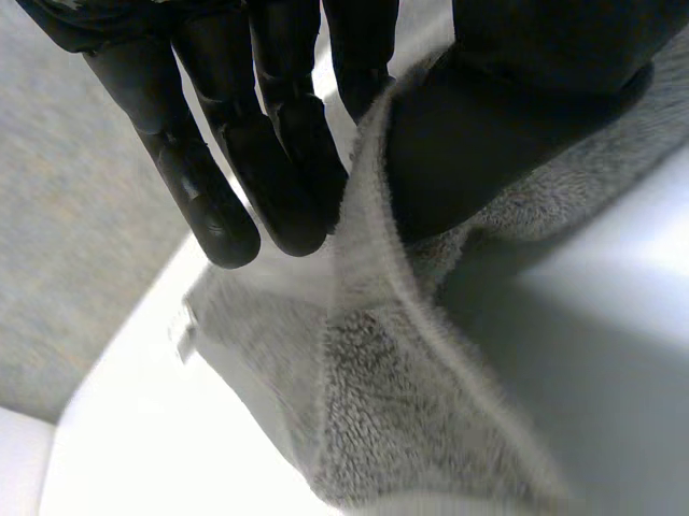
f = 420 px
**Guess how far the surface at (46,303) is from the lens. Give it in m.**
0.556m

**Guess how far the surface at (136,344) is from the lens. Give it in m.**
0.523m

**Guess how far the surface at (26,364) is from the lens. Give it in m.**
0.557m

